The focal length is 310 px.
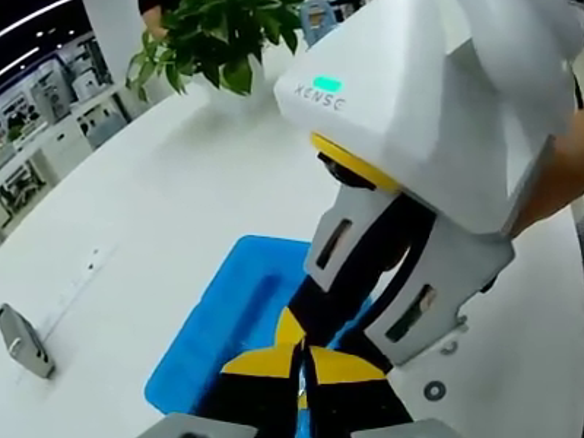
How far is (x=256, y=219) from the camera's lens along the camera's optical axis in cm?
38.0

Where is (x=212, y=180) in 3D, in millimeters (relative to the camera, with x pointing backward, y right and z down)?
(-479, -128, -61)

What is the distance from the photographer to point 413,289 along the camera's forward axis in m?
0.110

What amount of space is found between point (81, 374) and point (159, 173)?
0.403 m

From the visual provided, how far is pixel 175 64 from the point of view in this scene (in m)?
0.496

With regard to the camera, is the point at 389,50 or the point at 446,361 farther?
the point at 446,361

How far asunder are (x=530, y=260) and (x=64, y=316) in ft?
1.887

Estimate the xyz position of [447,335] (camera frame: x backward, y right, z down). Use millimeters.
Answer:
(-99, 58, 45)

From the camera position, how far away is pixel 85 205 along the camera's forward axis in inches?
22.48

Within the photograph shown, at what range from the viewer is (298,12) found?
530mm

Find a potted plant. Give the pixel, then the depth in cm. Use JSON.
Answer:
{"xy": [218, 29], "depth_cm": 45.1}

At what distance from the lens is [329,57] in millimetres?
68

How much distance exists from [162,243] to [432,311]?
1.231ft

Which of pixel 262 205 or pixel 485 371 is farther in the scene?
pixel 262 205

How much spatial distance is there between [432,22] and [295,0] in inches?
23.60

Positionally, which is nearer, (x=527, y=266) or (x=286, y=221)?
(x=527, y=266)

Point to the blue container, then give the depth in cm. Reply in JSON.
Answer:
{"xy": [209, 327], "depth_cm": 24.2}

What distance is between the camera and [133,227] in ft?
1.471

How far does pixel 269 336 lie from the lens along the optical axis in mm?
255
